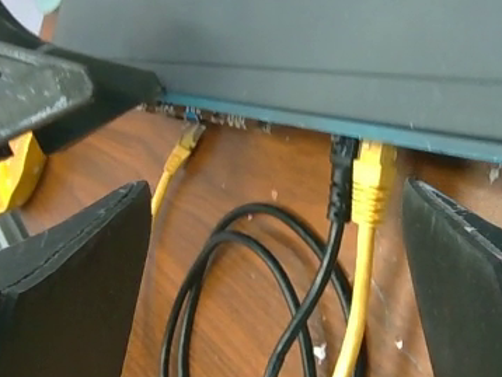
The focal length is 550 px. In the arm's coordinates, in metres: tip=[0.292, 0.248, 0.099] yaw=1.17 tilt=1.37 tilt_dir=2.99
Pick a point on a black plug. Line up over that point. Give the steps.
Black plug: pixel (344, 167)
Spot straight below the gripper: (367, 211)
Error right in the picture ≈ -0.020 m
Error up in the picture ≈ 0.022 m
Picture right, in the arm's axes = (cos(yaw), sin(yaw)) = (cos(1.17), sin(1.17)) = (0.390, 0.921)
Picture up, in the arm's axes = (-sin(yaw), cos(yaw)) = (-0.921, 0.390)
Move = error right × picture right + error up × picture up = -0.020 × (0.390, 0.921) + 0.022 × (-0.921, 0.390) = (-0.028, -0.010) m
Target = tip + move = (0.292, 0.248) + (-0.028, -0.010) = (0.264, 0.238) m
Distance to move = √((-0.028)² + (-0.010)²) = 0.030 m
Lined up to begin with (within 0.02 m)? 0.030 ≥ 0.02, so no
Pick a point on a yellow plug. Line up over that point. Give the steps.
Yellow plug: pixel (376, 174)
Spot straight below the gripper: (367, 211)
Error right in the picture ≈ -0.006 m
Error up in the picture ≈ 0.016 m
Picture right, in the arm's axes = (cos(yaw), sin(yaw)) = (cos(1.17), sin(1.17)) = (0.390, 0.921)
Picture up, in the arm's axes = (-sin(yaw), cos(yaw)) = (-0.921, 0.390)
Move = error right × picture right + error up × picture up = -0.006 × (0.390, 0.921) + 0.016 × (-0.921, 0.390) = (-0.017, 0.001) m
Target = tip + move = (0.292, 0.248) + (-0.017, 0.001) = (0.275, 0.249) m
Distance to move = √((-0.017)² + 0.001²) = 0.017 m
Lined up to begin with (within 0.02 m)? 0.017 < 0.02, so yes
